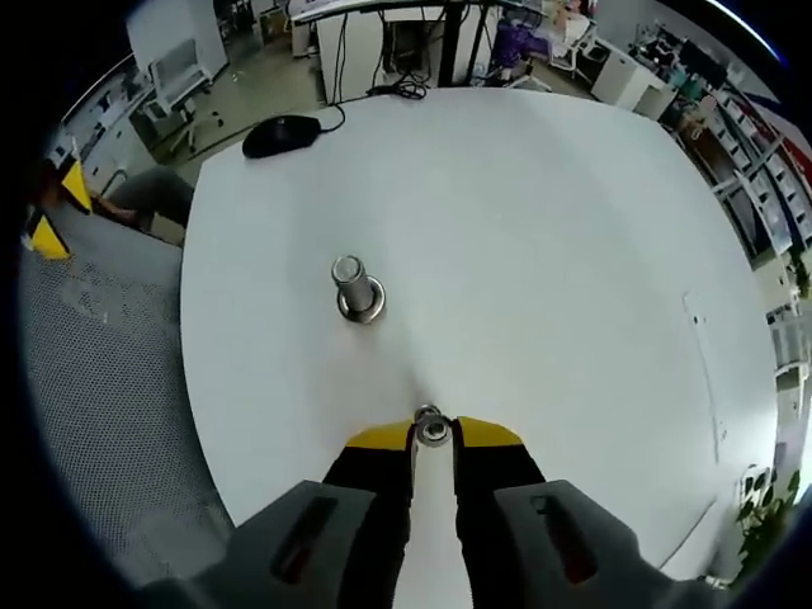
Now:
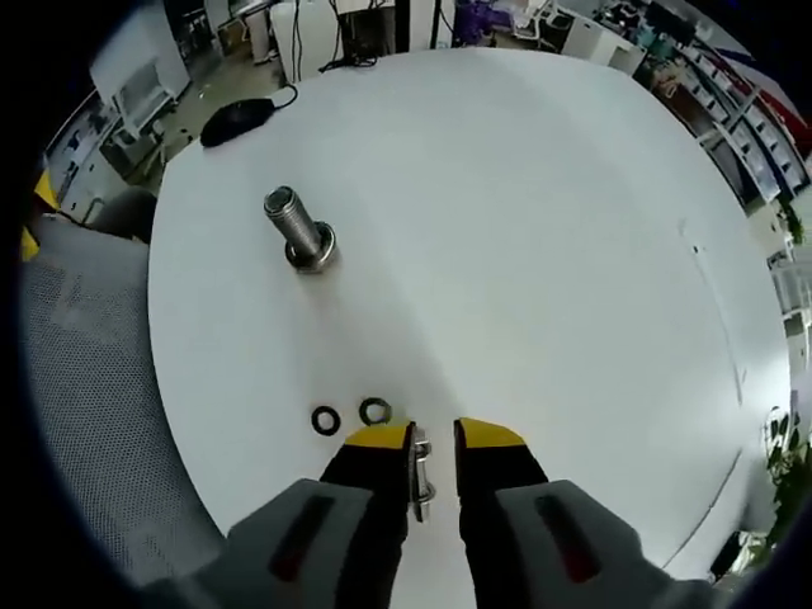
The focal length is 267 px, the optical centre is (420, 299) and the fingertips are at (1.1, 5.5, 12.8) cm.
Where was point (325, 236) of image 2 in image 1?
[376, 293]
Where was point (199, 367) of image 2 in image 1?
[232, 381]
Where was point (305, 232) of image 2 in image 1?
[362, 294]
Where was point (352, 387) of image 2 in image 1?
[378, 416]
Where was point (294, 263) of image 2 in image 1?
[345, 312]
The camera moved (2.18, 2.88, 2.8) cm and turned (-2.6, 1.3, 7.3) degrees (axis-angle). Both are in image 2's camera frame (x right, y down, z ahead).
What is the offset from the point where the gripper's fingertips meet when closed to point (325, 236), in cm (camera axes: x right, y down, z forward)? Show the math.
Match in image 1: (376, 293)
Lens distortion: too large to triangulate
Depth by eye ≈ 16.4 cm
Right of the camera ≈ -6.2 cm
Down from the camera ≈ -4.1 cm
From the fingertips = (right, down, depth) - fingertips = (-6.2, -4.1, 16.4) - (1.1, 5.5, 12.8) = (-7.3, -9.6, 3.6) cm
If I closed now, would that point be between the fingertips? no
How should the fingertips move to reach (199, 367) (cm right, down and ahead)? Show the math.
Match in image 1: (232, 381)
Lens distortion: too large to triangulate
Depth by eye ≈ 15.5 cm
Right of the camera ≈ -17.9 cm
Down from the camera ≈ 5.5 cm
From the fingertips = (right, down, depth) - fingertips = (-17.9, 5.5, 15.5) - (1.1, 5.5, 12.8) = (-19.0, 0.0, 2.7) cm
If I closed now, would that point be between the fingertips? no
